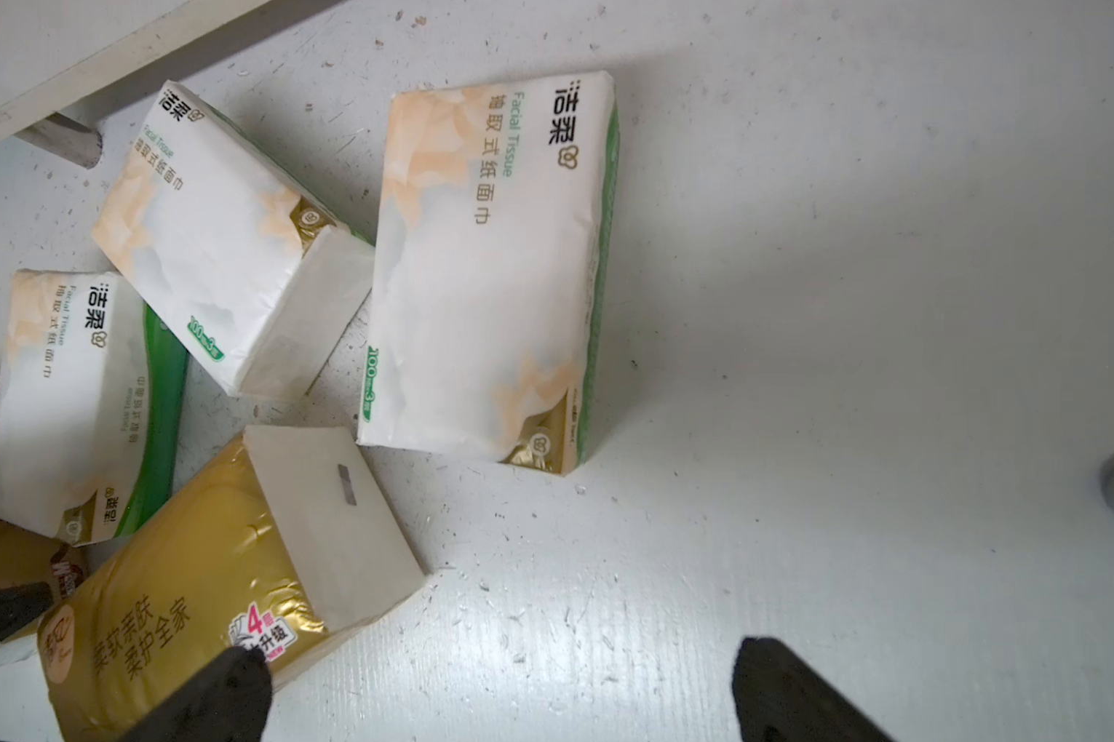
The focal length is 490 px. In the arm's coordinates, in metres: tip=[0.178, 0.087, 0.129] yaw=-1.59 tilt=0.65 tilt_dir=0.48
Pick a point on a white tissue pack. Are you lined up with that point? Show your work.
White tissue pack: at (501, 156)
Spot straight below the gripper: (590, 551)
Error right in the picture: about -0.022 m
Error up in the picture: about 0.144 m
Picture right, in the arm's axes = (cos(yaw), sin(yaw)) = (cos(-1.59), sin(-1.59)) = (-0.019, -1.000)
Picture up, in the arm's axes = (-sin(yaw), cos(yaw)) = (1.000, -0.019)
Move = error right * picture right + error up * picture up = -0.022 * (-0.019, -1.000) + 0.144 * (1.000, -0.019) = (0.144, 0.019) m
Goal = tip + move = (0.178, 0.087) + (0.144, 0.019) = (0.322, 0.106) m
Length of the move = sqrt(0.144^2 + 0.019^2) = 0.145 m
Lined up (within 0.02 m)? 0.145 >= 0.02, so no
